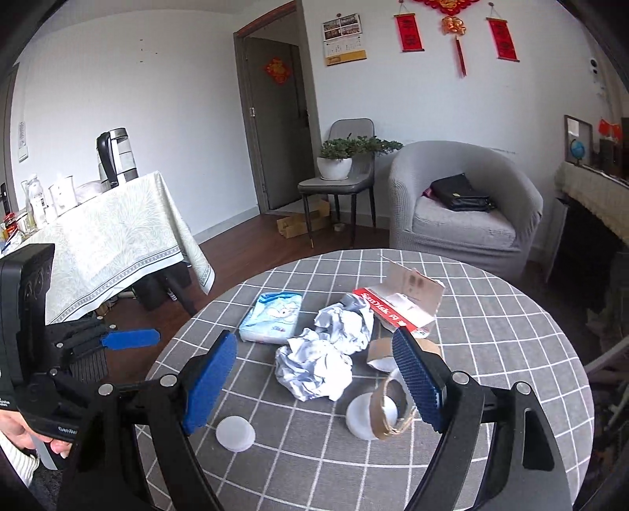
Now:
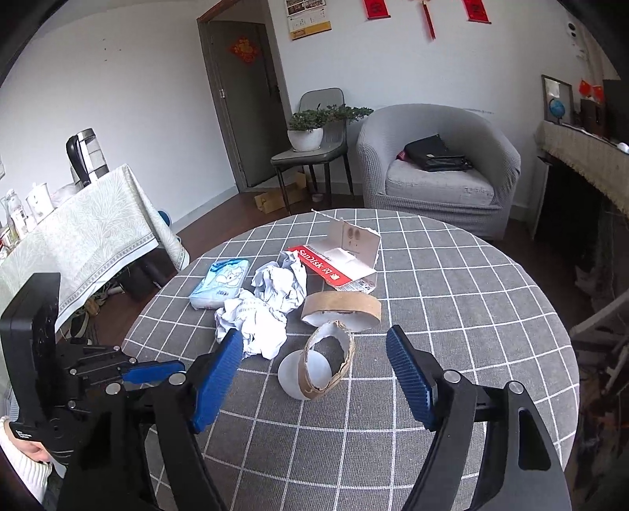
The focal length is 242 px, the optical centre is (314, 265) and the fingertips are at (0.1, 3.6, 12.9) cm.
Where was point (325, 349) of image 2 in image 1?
[391, 392]
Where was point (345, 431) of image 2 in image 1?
[410, 467]
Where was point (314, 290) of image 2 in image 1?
[375, 334]
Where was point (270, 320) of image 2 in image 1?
[340, 363]
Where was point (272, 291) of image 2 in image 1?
[340, 333]
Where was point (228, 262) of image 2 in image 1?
[279, 295]
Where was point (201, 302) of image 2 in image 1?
[253, 335]
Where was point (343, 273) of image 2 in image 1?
[408, 320]
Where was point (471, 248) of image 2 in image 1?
[507, 297]
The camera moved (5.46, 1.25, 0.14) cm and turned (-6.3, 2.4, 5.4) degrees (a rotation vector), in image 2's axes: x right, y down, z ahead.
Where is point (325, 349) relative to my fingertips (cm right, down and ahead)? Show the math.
Match in image 1: (391, 392)
Lens distortion: too large to triangulate
Depth ~ 18.9 cm
Right of the camera ~ 0.9 cm
Down from the camera ~ 6.9 cm
From the fingertips = (right, down, depth) - fingertips = (0.9, 6.9, 18.9) - (0.1, 3.6, 12.9) = (0.8, 3.3, 6.0) cm
Would closing now pinch that exact spot? no
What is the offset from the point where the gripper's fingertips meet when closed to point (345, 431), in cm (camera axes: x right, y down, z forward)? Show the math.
Match in image 1: (410, 467)
Lens distortion: too large to triangulate
Depth ~ 13.1 cm
Right of the camera ~ 2.1 cm
Down from the camera ~ 11.0 cm
From the fingertips = (right, down, depth) - fingertips = (2.1, 11.0, 13.1) - (0.1, 3.6, 12.9) = (2.0, 7.4, 0.2) cm
Would closing now pinch that exact spot? no
